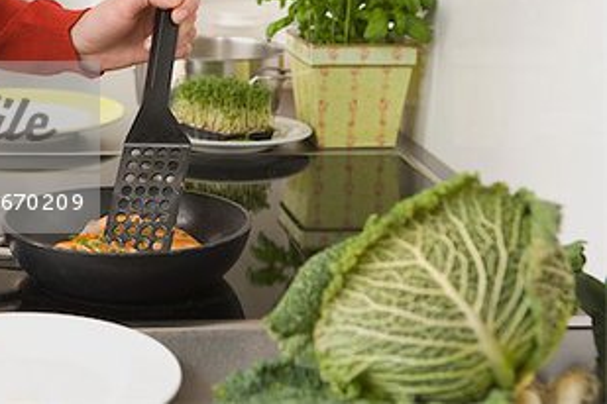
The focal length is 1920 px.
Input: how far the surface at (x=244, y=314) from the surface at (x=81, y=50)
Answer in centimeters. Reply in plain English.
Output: From the surface at (x=244, y=314) to the surface at (x=81, y=50) it is 51.8 centimeters.
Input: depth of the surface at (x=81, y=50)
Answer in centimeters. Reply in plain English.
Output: The range from the camera to the surface at (x=81, y=50) is 219.2 centimeters.
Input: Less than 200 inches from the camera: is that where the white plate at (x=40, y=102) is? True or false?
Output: true
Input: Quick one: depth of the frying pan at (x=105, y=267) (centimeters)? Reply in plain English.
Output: The depth of the frying pan at (x=105, y=267) is 174.4 centimeters.
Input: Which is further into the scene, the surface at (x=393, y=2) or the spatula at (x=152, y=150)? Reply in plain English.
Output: Comparing how far the surface at (x=393, y=2) and the spatula at (x=152, y=150) are from the camera, the farther is the surface at (x=393, y=2).
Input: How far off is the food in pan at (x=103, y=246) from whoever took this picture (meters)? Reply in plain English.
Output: The range from the camera to the food in pan at (x=103, y=246) is 1.831 meters.
